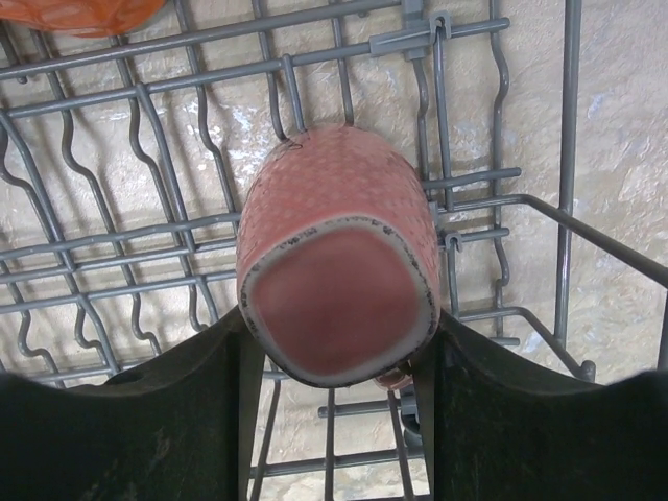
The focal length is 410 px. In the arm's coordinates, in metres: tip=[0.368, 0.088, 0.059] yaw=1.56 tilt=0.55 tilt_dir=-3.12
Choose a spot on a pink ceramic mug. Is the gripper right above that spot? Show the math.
Pink ceramic mug: pixel (337, 251)
Spot straight below the gripper: (337, 299)
Gap right in the picture ≈ 0.002 m
Gap up in the picture ≈ 0.036 m
Picture right, in the arm's axes = (cos(yaw), sin(yaw)) = (cos(1.56), sin(1.56)) = (0.011, 1.000)
Picture up, in the arm's axes = (-sin(yaw), cos(yaw)) = (-1.000, 0.011)
Move = gap right · picture right + gap up · picture up = 0.002 · (0.011, 1.000) + 0.036 · (-1.000, 0.011) = (-0.036, 0.002) m
Goal = tip + move = (0.368, 0.088) + (-0.036, 0.002) = (0.332, 0.090) m
Distance to move = √((-0.036)² + 0.002²) = 0.036 m
Lined up (within 0.02 m)? 0.036 ≥ 0.02, so no
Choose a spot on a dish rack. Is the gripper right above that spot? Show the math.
Dish rack: pixel (425, 31)
Spot straight below the gripper: (337, 299)
Gap right in the picture ≈ 0.032 m
Gap up in the picture ≈ 0.093 m
Picture right, in the arm's axes = (cos(yaw), sin(yaw)) = (cos(1.56), sin(1.56)) = (0.011, 1.000)
Picture up, in the arm's axes = (-sin(yaw), cos(yaw)) = (-1.000, 0.011)
Move = gap right · picture right + gap up · picture up = 0.032 · (0.011, 1.000) + 0.093 · (-1.000, 0.011) = (-0.093, 0.033) m
Goal = tip + move = (0.368, 0.088) + (-0.093, 0.033) = (0.275, 0.121) m
Distance to move = √((-0.093)² + 0.033²) = 0.099 m
Lined up (within 0.02 m)? 0.099 ≥ 0.02, so no
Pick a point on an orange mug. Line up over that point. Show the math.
Orange mug: pixel (79, 18)
Spot straight below the gripper: (337, 299)
Gap right in the picture ≈ -0.092 m
Gap up in the picture ≈ 0.097 m
Picture right, in the arm's axes = (cos(yaw), sin(yaw)) = (cos(1.56), sin(1.56)) = (0.011, 1.000)
Picture up, in the arm's axes = (-sin(yaw), cos(yaw)) = (-1.000, 0.011)
Move = gap right · picture right + gap up · picture up = -0.092 · (0.011, 1.000) + 0.097 · (-1.000, 0.011) = (-0.098, -0.091) m
Goal = tip + move = (0.368, 0.088) + (-0.098, -0.091) = (0.270, -0.003) m
Distance to move = √((-0.098)² + (-0.091)²) = 0.134 m
Lined up before moving (within 0.02 m)? 0.134 ≥ 0.02, so no
